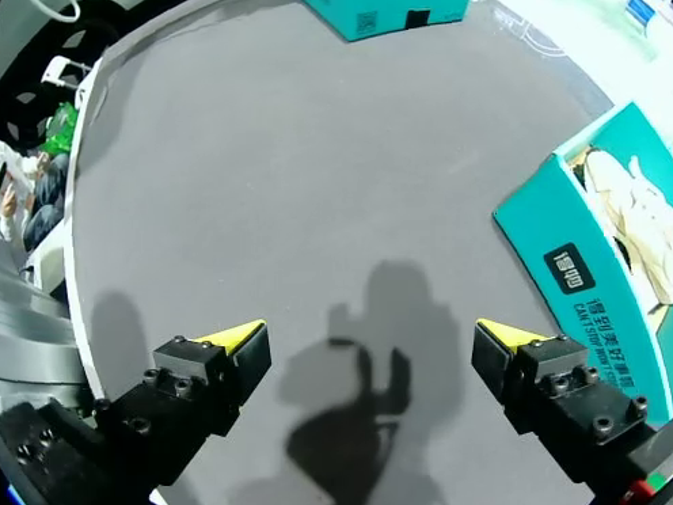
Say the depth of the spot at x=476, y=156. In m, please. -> around 0.345 m
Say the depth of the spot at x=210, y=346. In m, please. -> around 0.085 m
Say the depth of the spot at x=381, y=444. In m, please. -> around 0.264 m
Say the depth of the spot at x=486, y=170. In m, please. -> around 0.339 m
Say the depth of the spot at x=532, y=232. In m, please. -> around 0.259 m
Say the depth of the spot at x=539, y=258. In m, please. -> around 0.265 m
